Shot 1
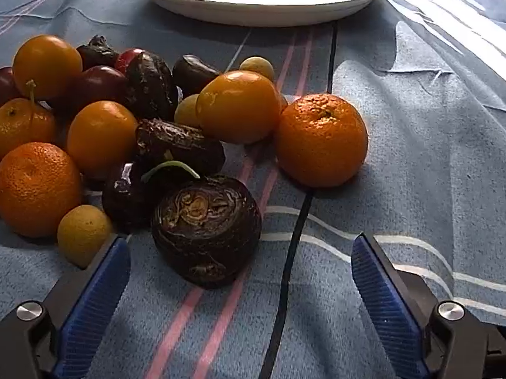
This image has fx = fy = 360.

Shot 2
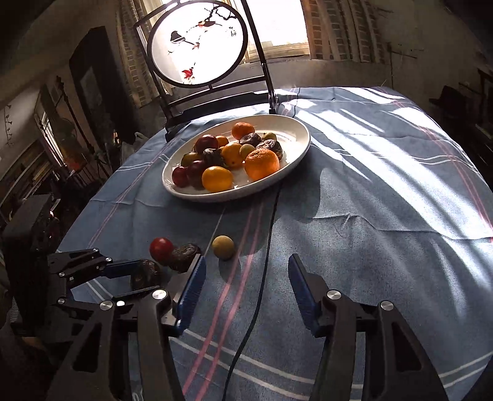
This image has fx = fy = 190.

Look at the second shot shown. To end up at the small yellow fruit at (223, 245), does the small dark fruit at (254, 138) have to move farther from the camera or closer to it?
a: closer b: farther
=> a: closer
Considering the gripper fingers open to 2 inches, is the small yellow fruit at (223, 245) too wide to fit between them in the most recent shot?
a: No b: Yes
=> a: No
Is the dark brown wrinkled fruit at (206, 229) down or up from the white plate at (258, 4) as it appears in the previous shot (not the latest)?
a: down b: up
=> a: down
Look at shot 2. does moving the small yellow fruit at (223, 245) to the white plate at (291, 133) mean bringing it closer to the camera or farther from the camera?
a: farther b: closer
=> a: farther
